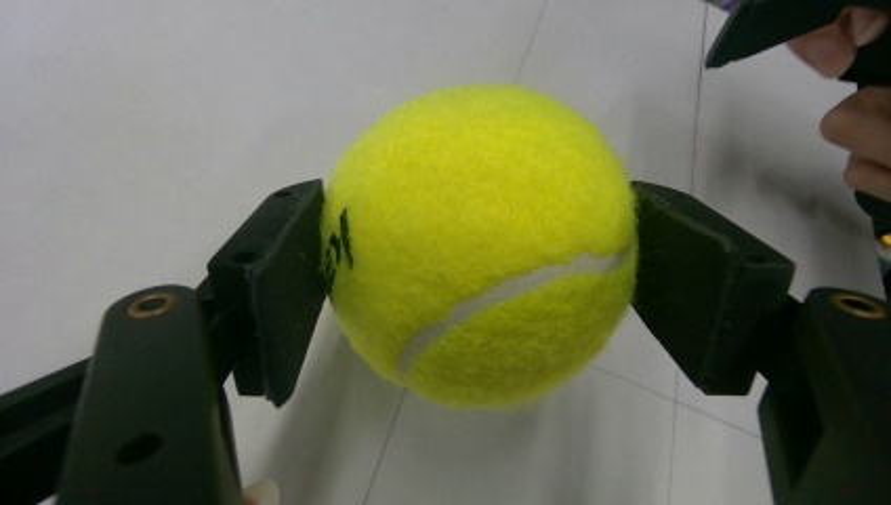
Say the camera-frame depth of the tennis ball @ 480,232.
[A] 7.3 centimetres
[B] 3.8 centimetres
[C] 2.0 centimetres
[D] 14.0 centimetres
[A] 7.3 centimetres

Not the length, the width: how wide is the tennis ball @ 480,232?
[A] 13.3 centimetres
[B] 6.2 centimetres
[B] 6.2 centimetres

